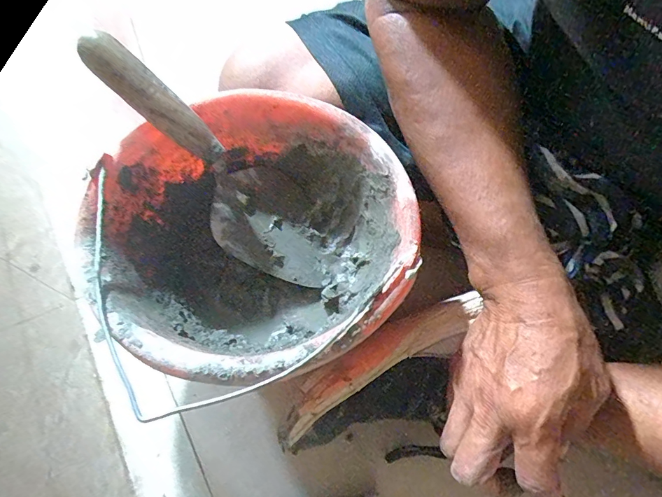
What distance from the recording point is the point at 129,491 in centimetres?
35.7

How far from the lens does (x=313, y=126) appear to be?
0.356m

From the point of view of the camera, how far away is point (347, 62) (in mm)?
367

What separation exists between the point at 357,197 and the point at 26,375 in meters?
0.290

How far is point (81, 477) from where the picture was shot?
0.302m

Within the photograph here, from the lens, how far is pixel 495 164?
0.973 feet

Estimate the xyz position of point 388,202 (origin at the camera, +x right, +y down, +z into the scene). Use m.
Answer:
(0.046, -0.037, 0.334)

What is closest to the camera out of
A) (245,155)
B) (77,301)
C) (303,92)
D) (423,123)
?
(423,123)

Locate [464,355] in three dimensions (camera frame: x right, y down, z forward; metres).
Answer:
(0.100, 0.081, 0.308)

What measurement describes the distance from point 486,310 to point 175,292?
0.262 meters

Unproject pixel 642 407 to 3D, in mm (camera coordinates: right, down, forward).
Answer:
(225, 115, 297)

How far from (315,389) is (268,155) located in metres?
0.217

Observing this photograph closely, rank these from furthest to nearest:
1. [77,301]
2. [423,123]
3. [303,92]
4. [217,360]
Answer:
[77,301] > [303,92] > [423,123] > [217,360]

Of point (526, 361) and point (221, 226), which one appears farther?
point (221, 226)

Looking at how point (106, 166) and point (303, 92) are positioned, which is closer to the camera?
point (106, 166)

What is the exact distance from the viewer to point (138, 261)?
1.126 ft

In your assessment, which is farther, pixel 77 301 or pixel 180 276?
pixel 77 301

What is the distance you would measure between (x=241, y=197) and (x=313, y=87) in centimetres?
11.7

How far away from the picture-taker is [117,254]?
1.052 feet

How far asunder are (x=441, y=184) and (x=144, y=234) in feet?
0.830

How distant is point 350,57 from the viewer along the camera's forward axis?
0.370 metres

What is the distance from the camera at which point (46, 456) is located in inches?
10.83

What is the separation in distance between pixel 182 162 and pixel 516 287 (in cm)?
29.6
